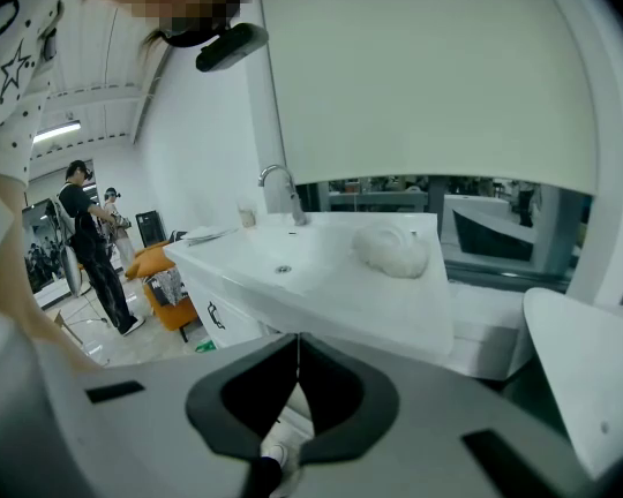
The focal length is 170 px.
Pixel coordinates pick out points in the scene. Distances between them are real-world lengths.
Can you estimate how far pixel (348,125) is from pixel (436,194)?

487 millimeters

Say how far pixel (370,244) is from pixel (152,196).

3745 millimeters

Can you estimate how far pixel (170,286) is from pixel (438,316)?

1319 millimeters

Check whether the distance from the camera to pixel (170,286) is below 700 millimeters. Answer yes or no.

no

